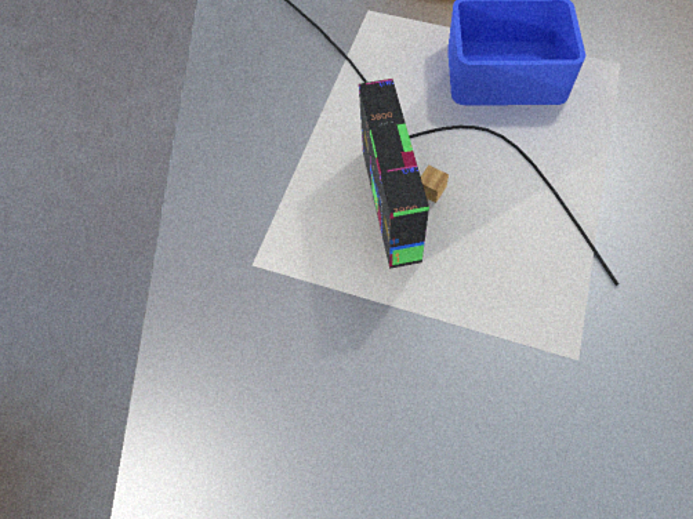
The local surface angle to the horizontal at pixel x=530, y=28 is 90 deg.
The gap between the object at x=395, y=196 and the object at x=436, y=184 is 0.5 inches.
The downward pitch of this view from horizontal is 66 deg.
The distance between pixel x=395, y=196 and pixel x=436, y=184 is 4.9 inches.
